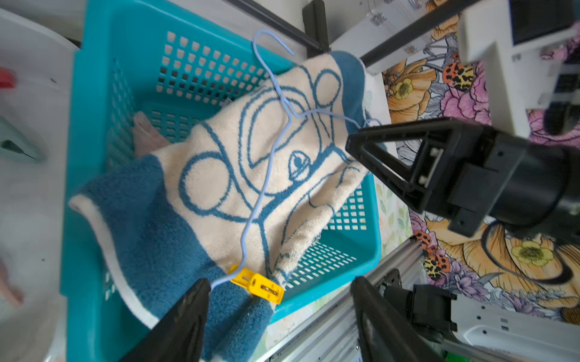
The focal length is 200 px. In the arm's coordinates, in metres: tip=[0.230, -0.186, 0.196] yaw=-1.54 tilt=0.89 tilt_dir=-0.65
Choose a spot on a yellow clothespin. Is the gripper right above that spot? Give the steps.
Yellow clothespin: pixel (250, 281)
Where the gripper would land: (216, 259)
Error right in the image: about 0.019 m
Error up in the image: about -0.014 m
Image right, in the arm's axes = (cos(yaw), sin(yaw)) = (cos(-1.54), sin(-1.54)) = (0.031, -1.000)
Image up, in the arm's axes = (-sin(yaw), cos(yaw)) = (1.000, 0.031)
Move = error right * image right + error up * image up = 0.019 * (0.031, -1.000) + (-0.014) * (1.000, 0.031) = (-0.013, -0.019) m
Goal = tip + move = (0.230, -0.186) + (-0.013, -0.019) = (0.217, -0.205) m
Distance to move = sqrt((-0.013)^2 + (-0.019)^2) = 0.023 m
Lined up (within 0.02 m)? 0.023 >= 0.02, so no
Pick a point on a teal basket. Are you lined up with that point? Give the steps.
Teal basket: pixel (162, 63)
Where the gripper would land: (216, 259)
Error right in the image: about -0.048 m
Error up in the image: about 0.175 m
Image right, in the arm's axes = (cos(yaw), sin(yaw)) = (cos(-1.54), sin(-1.54)) = (0.031, -1.000)
Image up, in the arm's axes = (-sin(yaw), cos(yaw)) = (1.000, 0.031)
Move = error right * image right + error up * image up = -0.048 * (0.031, -1.000) + 0.175 * (1.000, 0.031) = (0.174, 0.053) m
Goal = tip + move = (0.230, -0.186) + (0.174, 0.053) = (0.404, -0.133) m
Distance to move = sqrt(0.174^2 + 0.053^2) = 0.182 m
Lined up (within 0.02 m)? 0.182 >= 0.02, so no
